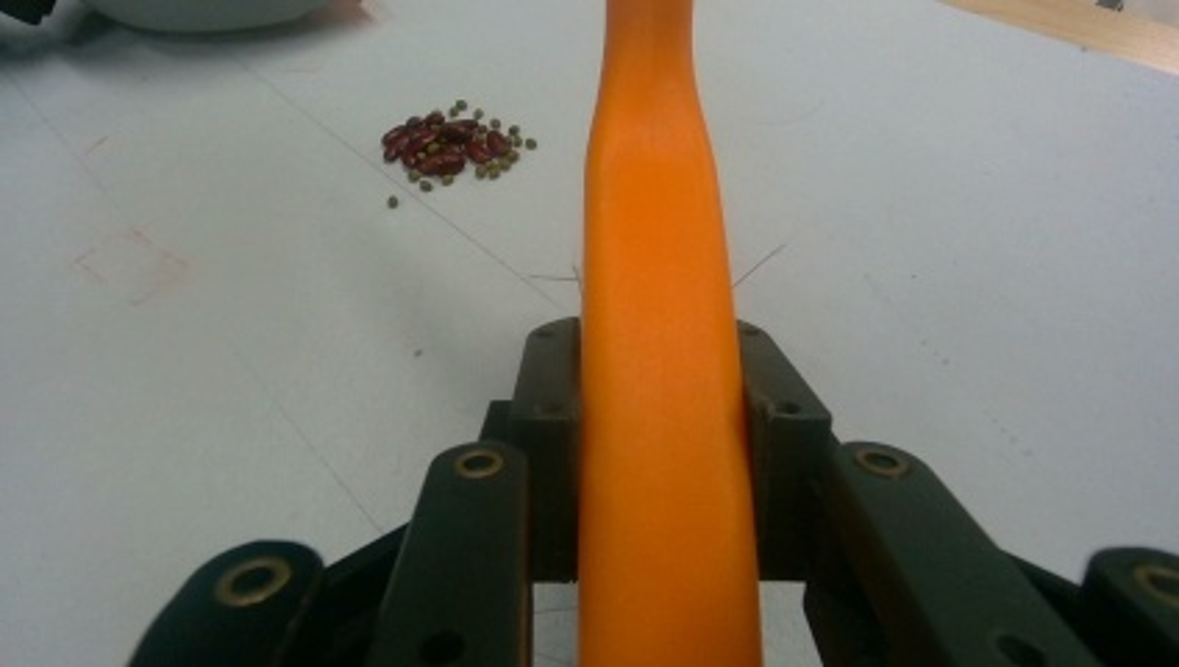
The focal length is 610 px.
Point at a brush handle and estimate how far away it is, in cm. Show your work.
Position in the image: (663, 346)
Edge pixels: (580, 336), (739, 331)
Size in the image = sqrt((739 - 580)^2 + (336 - 331)^2) = 159 px
Actual size ≈ 2.4 cm
Depth = focal length * actual size / size in the image = 610 * 2.4 / 159 = 9.2 cm
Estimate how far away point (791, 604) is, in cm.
15.9
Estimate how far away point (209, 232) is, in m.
0.247
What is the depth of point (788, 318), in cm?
21.3
